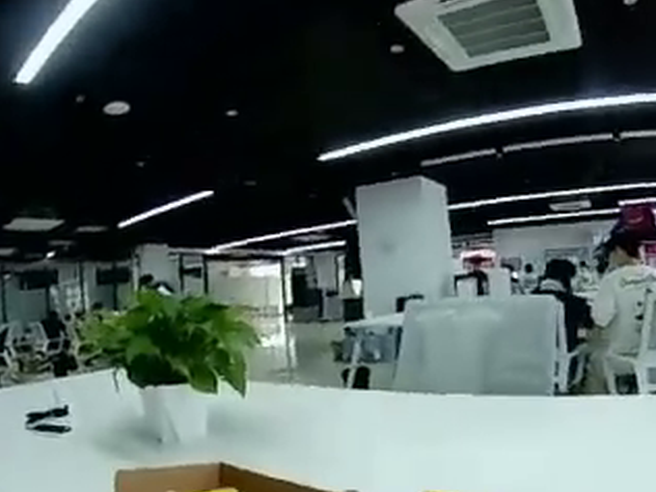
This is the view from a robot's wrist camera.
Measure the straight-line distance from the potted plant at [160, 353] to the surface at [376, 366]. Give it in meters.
3.91 m
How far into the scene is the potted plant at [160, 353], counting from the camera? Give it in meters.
0.78 m
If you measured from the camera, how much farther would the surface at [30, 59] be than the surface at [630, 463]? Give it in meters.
1.56 m
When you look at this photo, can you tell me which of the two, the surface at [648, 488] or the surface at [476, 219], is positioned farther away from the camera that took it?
the surface at [476, 219]
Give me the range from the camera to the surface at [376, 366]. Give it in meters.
4.45 m
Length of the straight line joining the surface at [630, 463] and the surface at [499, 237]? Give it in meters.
4.96 m
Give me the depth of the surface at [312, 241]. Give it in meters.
5.13 m
